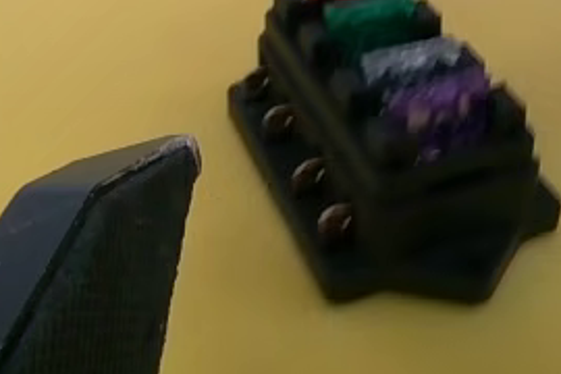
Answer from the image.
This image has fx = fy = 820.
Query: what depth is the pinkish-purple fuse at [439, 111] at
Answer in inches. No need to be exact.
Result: 6 inches
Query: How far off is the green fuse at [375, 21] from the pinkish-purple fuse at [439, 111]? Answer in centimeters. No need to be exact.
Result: 3 centimeters
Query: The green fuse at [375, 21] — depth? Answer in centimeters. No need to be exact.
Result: 17 centimeters
